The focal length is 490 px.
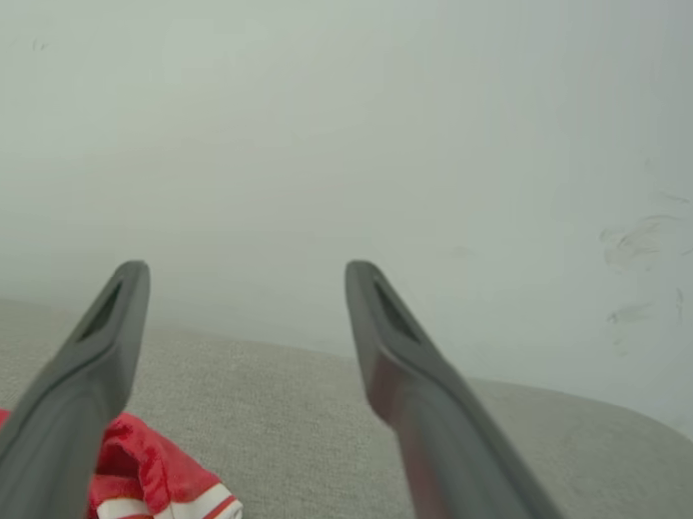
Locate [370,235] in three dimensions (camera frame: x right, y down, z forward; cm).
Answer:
(2.7, -3.0, 61.5)

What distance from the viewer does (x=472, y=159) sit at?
591 mm

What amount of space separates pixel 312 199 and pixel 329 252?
71mm

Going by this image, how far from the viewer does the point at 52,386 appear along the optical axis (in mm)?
71

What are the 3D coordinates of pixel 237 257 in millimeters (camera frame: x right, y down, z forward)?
(-139, -3, 618)

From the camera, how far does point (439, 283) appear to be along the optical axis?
0.639 meters

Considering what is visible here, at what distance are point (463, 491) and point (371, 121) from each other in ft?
1.768

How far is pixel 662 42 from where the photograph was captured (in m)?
0.560

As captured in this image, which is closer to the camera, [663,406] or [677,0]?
[677,0]

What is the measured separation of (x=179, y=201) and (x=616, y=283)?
1.750 feet

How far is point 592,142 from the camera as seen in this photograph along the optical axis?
23.30 inches

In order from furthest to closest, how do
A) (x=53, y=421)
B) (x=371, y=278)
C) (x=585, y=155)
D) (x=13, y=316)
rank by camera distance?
1. (x=585, y=155)
2. (x=13, y=316)
3. (x=371, y=278)
4. (x=53, y=421)

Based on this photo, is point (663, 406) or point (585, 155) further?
point (663, 406)

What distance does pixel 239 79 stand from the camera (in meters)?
0.548

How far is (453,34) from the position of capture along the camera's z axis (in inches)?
21.48

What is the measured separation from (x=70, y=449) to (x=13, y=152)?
0.649 metres

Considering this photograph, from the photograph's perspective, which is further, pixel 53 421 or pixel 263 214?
pixel 263 214

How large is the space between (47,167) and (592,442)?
2.114ft

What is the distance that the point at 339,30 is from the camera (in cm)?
53.7

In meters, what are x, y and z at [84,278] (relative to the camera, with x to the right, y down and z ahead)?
(-0.357, 0.027, 0.619)

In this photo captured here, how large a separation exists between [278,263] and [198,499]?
1.335 feet

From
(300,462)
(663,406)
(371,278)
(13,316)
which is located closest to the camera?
(371,278)

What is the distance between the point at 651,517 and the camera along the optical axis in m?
0.359
